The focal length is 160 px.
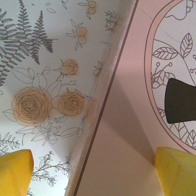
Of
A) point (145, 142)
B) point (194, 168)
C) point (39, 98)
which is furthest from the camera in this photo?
point (39, 98)

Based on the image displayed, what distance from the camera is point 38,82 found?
0.548 feet

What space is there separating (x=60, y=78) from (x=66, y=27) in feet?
0.19

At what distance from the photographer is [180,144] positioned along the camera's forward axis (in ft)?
0.31

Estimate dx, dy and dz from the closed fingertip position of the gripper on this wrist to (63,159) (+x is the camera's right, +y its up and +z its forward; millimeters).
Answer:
(-34, -30, 71)

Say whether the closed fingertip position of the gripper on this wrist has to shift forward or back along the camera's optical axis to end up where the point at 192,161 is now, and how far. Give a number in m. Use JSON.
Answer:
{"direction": "back", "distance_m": 0.020}

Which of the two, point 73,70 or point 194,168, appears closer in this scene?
point 194,168

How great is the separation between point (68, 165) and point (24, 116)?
68 mm

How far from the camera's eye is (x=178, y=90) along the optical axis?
9.6 centimetres

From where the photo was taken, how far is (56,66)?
0.17 m

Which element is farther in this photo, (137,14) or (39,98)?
(39,98)

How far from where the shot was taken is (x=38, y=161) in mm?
160

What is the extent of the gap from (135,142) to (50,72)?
0.12m

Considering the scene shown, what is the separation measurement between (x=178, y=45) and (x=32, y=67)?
5.41 inches

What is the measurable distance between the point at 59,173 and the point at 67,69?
0.363 ft

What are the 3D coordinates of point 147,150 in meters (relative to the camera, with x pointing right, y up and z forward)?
(0.028, -0.030, 0.091)

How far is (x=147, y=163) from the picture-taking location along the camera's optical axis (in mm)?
90

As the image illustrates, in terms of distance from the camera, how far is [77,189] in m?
0.08

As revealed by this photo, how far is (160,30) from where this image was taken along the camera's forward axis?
97 mm

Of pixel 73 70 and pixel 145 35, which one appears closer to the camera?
pixel 145 35

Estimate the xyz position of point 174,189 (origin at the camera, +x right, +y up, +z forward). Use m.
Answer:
(0.036, -0.043, 0.076)

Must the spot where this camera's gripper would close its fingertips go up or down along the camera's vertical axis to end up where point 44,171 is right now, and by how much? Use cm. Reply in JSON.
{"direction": "down", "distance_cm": 4.1}

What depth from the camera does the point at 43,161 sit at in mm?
161

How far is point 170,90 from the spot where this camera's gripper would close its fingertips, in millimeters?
60

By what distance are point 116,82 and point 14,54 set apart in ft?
0.43

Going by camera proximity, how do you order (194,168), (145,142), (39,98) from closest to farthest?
1. (194,168)
2. (145,142)
3. (39,98)

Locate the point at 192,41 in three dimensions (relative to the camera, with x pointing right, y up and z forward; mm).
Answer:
(58, 35, 99)
